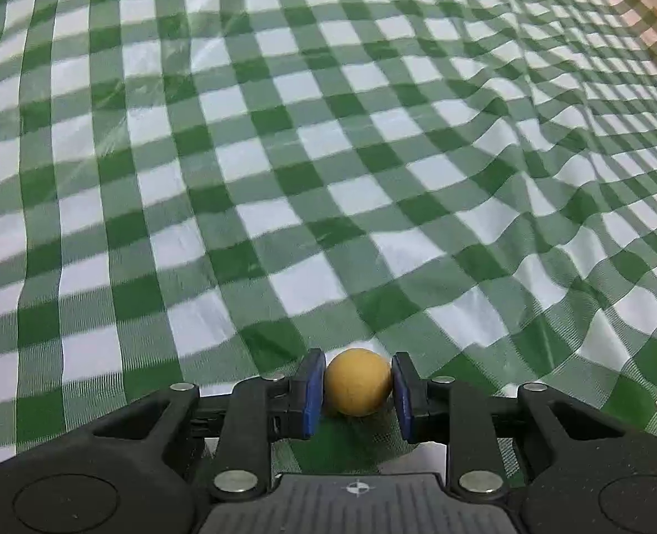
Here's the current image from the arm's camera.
[request] How far back from the lens is the surface at column 206, row 146? Tell me briefly.
[reply] I'd estimate 28 cm.
[request] Next, the distance between the surface at column 509, row 282 and the surface at column 380, row 128. Tell me briefly.
[reply] Looks like 16 cm.
[request] Which of the surface at column 207, row 265 and the surface at column 528, row 332 is at the greater distance from the camera? Tell me briefly.
[reply] The surface at column 207, row 265 is more distant.
[request] distance camera the surface at column 435, row 113
Tell me briefly.
[reply] It's about 32 cm away.
[request] What margin of depth does the surface at column 380, row 128 have over the surface at column 509, row 282? Tell me briefly.
[reply] The gap is 10 cm.
[request] Distance of the surface at column 236, row 94 from camera < 60 cm? (Y/N)
[reply] Y
